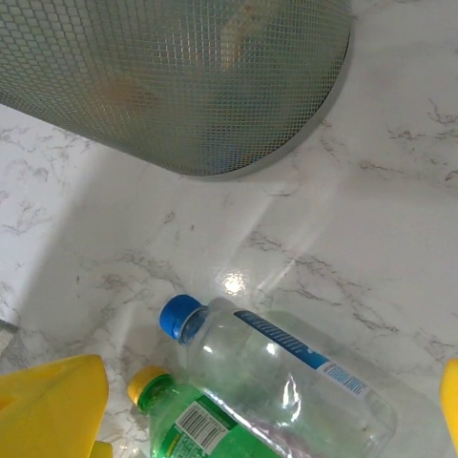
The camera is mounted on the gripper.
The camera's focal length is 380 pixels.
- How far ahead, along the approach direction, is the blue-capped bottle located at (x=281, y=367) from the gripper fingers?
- The blue-capped bottle located at (x=281, y=367) is 96 mm ahead.
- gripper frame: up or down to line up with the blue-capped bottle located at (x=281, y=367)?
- To aim directly at the blue-capped bottle located at (x=281, y=367), the end effector must shift, in its own frame, down.
